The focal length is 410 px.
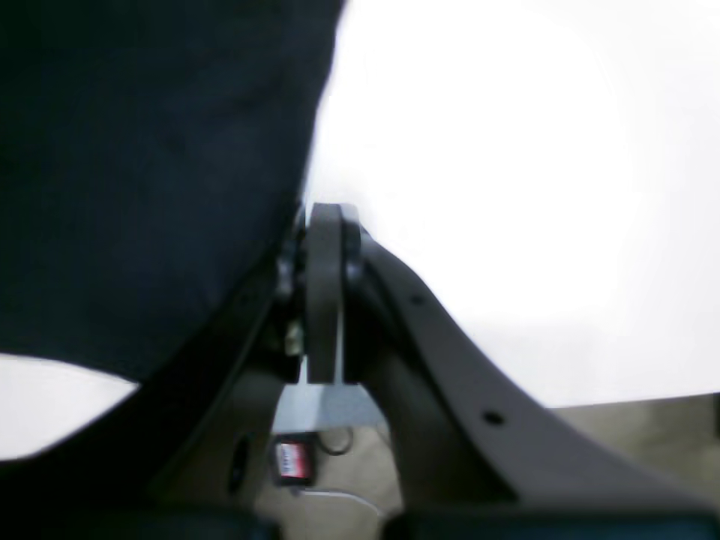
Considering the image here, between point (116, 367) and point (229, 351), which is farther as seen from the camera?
point (116, 367)

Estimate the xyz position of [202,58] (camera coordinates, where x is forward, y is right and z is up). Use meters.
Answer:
(0.143, -0.057, 0.076)

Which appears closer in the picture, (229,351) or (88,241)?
(229,351)

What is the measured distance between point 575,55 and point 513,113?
2.8 cm

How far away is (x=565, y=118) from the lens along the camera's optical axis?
151 millimetres

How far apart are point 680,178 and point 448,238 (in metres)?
0.082

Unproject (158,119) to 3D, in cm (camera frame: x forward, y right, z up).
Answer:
(14.8, -7.5, 5.6)

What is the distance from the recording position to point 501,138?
0.152m

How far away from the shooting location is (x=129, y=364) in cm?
15.8

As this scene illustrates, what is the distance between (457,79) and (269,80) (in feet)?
0.221

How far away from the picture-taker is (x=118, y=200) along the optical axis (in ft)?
0.503

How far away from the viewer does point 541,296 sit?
15.7cm

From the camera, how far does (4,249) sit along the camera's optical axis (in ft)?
0.515

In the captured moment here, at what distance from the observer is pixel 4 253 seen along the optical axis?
0.157m

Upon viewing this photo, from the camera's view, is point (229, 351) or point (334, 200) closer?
point (229, 351)

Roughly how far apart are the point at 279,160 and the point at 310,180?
13mm

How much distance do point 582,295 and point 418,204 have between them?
2.68 inches

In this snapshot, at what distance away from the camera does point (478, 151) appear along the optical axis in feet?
0.501

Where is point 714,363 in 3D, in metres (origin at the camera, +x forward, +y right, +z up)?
(0.156, 0.127, -0.034)

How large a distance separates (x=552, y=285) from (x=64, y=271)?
189 mm

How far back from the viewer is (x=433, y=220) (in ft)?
0.510
